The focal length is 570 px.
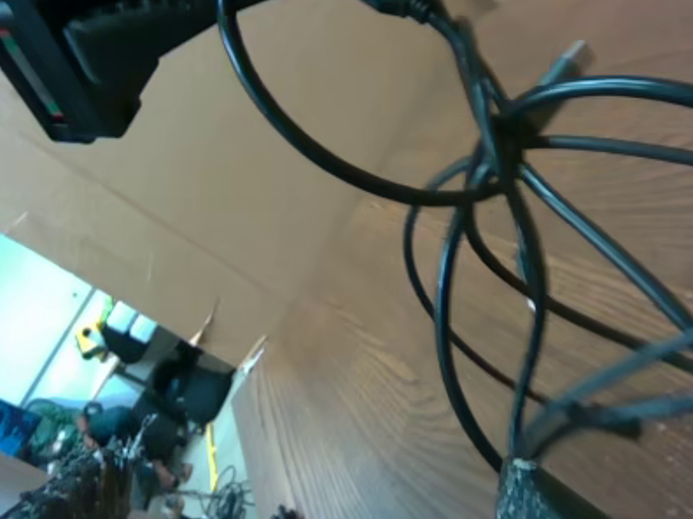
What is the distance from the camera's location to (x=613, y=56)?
593 mm

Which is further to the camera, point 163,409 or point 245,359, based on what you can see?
point 163,409

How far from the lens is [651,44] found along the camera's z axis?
0.551m

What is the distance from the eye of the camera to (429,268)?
0.665 metres

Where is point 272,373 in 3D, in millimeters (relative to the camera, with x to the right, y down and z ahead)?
(-120, 182, 903)

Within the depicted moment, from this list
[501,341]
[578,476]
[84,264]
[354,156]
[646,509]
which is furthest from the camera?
[354,156]

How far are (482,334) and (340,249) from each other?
45.3cm

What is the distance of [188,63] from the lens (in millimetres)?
891

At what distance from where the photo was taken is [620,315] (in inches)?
16.05

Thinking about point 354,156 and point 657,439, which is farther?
point 354,156

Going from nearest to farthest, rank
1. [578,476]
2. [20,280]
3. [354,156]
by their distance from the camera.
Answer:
[578,476]
[354,156]
[20,280]

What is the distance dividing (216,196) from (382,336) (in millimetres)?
424

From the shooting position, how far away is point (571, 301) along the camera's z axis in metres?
0.453

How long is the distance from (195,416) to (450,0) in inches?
123.92

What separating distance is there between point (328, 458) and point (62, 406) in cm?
345.6

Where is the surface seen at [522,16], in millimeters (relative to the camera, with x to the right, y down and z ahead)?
(256, -355, 847)

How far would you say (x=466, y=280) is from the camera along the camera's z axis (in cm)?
58.9

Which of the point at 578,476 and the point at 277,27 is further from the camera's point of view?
the point at 277,27

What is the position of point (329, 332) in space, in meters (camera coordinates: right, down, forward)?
(-0.024, 0.103, 0.797)

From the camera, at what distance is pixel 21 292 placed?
11.239 ft

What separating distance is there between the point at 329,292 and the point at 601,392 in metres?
0.534

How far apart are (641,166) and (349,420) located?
382 mm

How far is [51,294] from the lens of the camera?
3474 mm
